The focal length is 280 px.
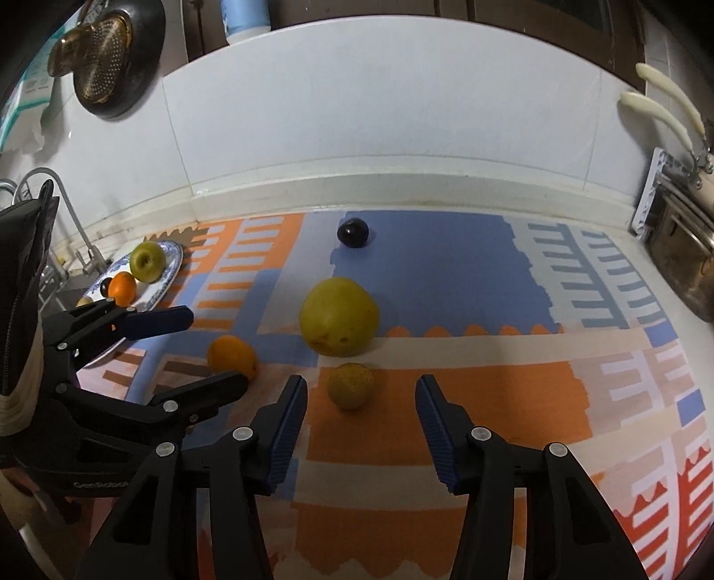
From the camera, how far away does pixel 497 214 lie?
11.69 inches

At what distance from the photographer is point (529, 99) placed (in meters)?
0.213

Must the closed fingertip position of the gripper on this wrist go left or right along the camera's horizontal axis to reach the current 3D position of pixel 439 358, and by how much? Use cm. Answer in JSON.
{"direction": "right", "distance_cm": 5.0}

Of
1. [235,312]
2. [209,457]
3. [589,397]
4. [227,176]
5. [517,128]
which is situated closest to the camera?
[209,457]

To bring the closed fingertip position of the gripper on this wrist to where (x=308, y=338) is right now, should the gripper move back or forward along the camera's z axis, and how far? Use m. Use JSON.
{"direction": "forward", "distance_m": 0.033}

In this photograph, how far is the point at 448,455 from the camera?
72mm

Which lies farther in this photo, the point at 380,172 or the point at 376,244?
the point at 380,172

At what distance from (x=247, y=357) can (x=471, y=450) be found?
138 mm

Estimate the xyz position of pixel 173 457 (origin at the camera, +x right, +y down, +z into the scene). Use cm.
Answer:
(-5.6, 4.4, 5.8)

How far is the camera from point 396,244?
264 millimetres

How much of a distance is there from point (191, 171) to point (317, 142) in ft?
0.658

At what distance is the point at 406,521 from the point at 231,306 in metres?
0.210

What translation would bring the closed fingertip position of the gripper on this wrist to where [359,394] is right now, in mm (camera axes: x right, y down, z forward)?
(-2, 10, 14)

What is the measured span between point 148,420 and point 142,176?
446 millimetres

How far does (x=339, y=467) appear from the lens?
129 millimetres

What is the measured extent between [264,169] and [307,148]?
67mm

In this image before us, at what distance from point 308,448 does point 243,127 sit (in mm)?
358

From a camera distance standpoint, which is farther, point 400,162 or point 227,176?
point 227,176

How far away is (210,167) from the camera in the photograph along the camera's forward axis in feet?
1.026

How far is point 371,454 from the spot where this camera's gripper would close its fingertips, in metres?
0.044

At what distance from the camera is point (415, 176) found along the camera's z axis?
11.92 inches

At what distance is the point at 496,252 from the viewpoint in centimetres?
24.8

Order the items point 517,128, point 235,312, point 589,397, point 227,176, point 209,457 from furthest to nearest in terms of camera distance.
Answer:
point 227,176, point 517,128, point 235,312, point 589,397, point 209,457

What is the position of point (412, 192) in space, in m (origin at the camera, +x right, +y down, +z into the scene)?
(0.064, -0.143, 0.317)

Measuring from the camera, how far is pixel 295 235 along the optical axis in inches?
11.49

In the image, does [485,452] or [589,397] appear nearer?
[485,452]

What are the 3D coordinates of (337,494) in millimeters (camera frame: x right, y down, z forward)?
(-12, 97, 119)
